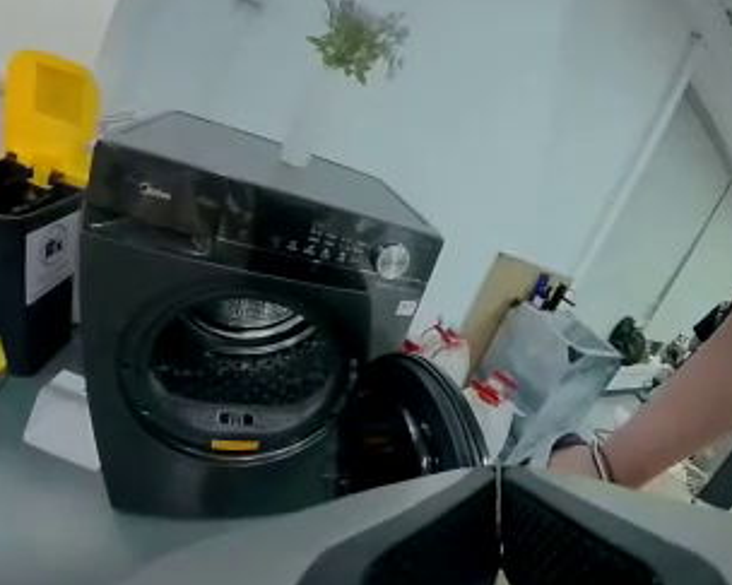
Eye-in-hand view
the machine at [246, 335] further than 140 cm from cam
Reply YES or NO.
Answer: NO
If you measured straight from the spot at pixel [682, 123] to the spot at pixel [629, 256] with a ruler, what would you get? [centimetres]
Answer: roughly 102.8 cm
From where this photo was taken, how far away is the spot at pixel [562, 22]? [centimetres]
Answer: roughly 115.1 cm
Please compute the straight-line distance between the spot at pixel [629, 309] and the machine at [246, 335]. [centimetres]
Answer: roughly 281.8 cm
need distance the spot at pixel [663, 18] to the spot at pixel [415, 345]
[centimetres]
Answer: roughly 207.0 cm
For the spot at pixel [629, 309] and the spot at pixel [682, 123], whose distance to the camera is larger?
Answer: the spot at pixel [629, 309]
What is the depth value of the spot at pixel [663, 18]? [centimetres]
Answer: roughly 118.7 cm
